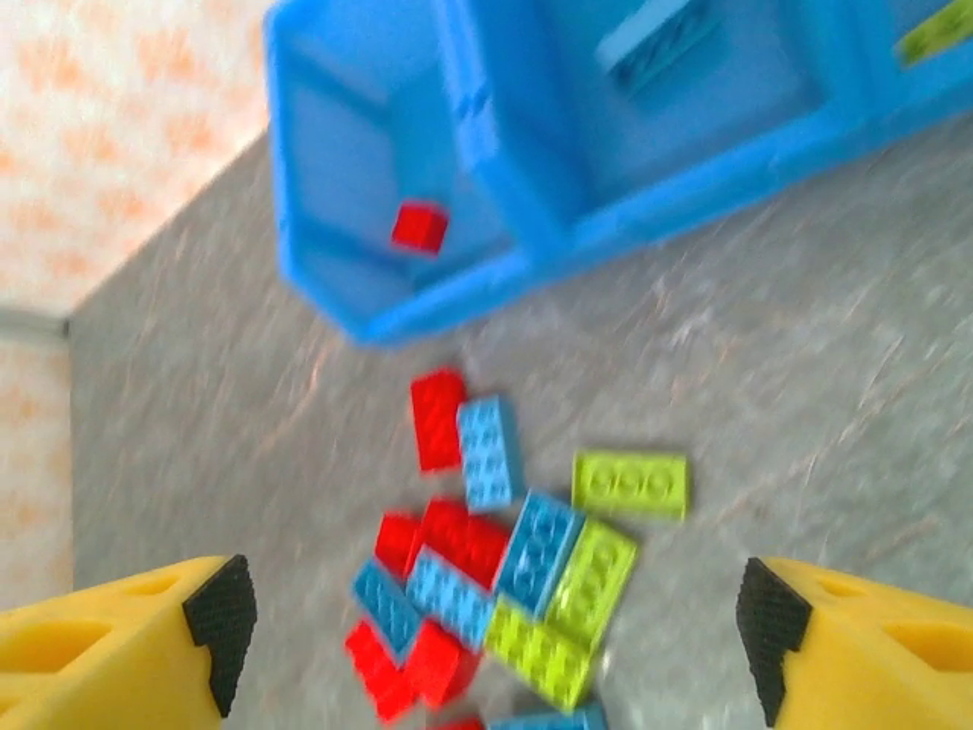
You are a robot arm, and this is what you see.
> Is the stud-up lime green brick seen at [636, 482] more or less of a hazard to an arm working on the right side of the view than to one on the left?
more
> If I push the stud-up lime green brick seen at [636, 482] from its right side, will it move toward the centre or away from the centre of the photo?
toward the centre
